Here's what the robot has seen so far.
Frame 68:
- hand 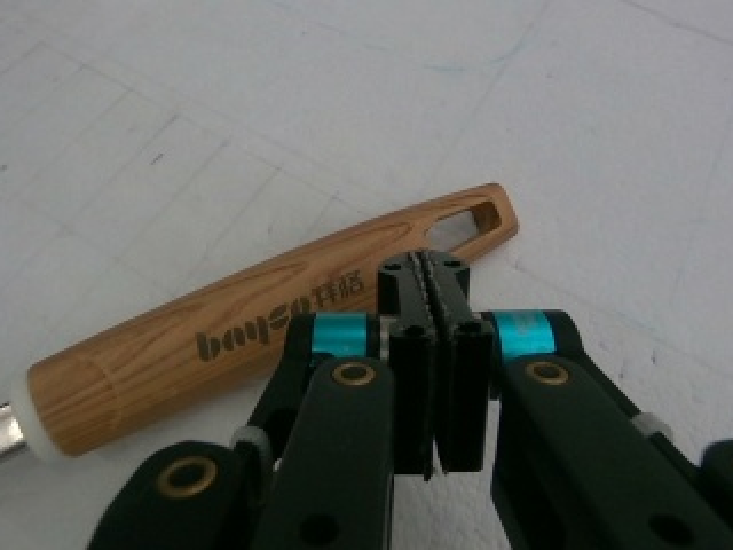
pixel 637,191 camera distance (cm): 14.4
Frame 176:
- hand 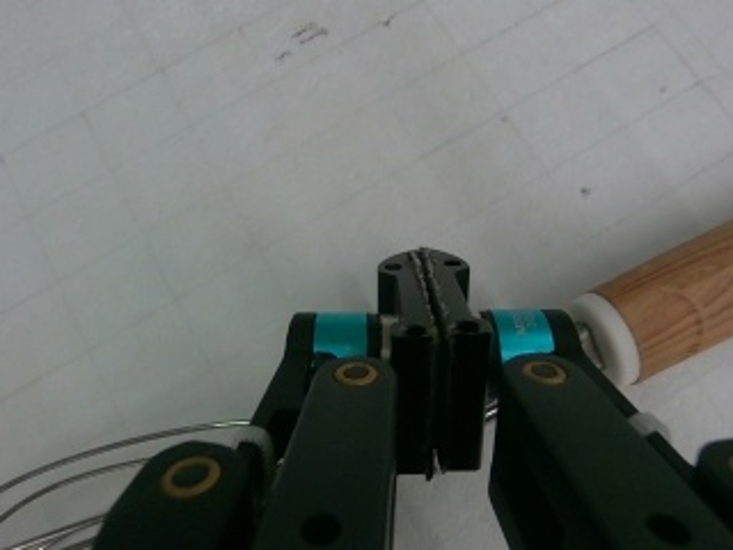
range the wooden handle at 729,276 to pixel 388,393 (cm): 8.6
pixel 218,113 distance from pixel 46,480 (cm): 9.5
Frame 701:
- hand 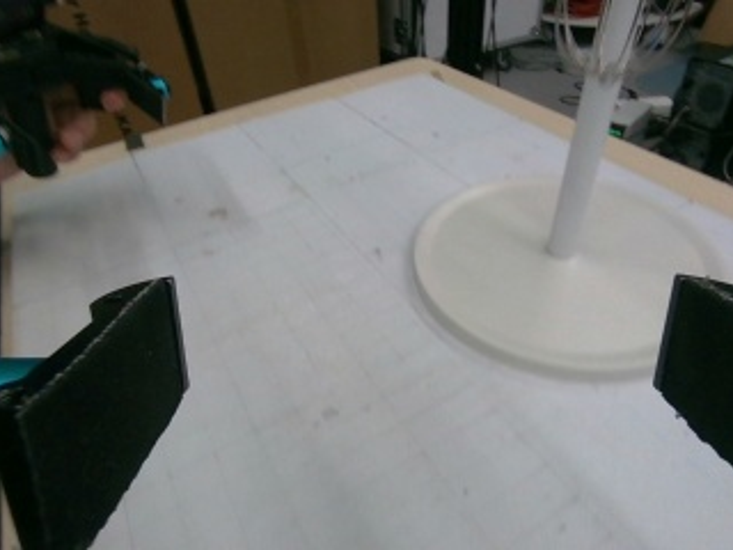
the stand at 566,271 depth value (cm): 33.0
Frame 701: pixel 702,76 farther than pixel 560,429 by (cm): 112.8
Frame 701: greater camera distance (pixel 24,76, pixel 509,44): pixel 509,44
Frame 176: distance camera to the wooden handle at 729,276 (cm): 10.6
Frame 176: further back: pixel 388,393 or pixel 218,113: pixel 218,113
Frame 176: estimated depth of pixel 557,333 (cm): 7.8
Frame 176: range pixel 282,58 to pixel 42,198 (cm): 7.1
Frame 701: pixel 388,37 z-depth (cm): 220.3
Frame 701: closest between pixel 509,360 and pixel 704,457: pixel 704,457
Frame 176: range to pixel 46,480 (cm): 11.0
